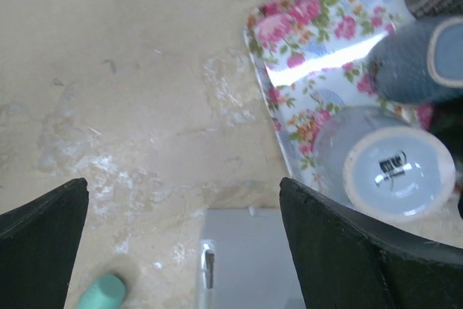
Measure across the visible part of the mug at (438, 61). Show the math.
Real span ≈ 5.5 cm
Edges: (433, 18), (443, 101)
Apparent span = sqrt((443 - 433)^2 + (101 - 18)^2) = 84 px
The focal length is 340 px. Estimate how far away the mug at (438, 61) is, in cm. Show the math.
Distance = focal length * real span / apparent span = 340 * 5.5 / 84 = 22.3 cm
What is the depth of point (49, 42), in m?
0.379
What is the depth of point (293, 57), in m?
0.312
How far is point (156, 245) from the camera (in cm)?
37.9
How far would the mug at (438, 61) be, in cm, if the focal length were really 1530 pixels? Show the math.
Distance = focal length * real span / apparent span = 1530 * 5.5 / 84 = 100.2 cm
